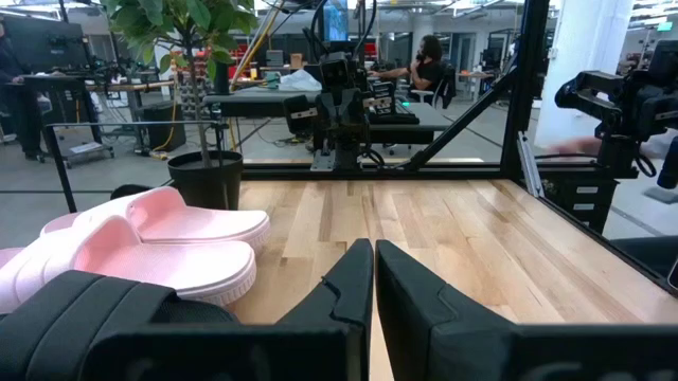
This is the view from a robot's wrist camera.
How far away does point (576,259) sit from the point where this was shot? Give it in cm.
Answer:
45.9 cm
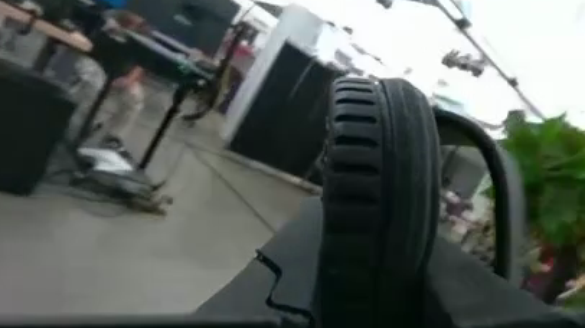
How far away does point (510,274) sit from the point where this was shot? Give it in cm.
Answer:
11.0 cm
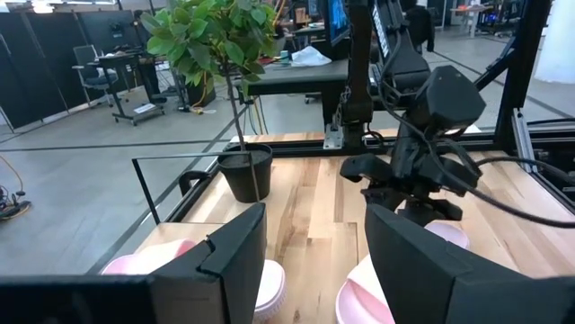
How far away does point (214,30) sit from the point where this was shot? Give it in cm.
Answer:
46.3 cm
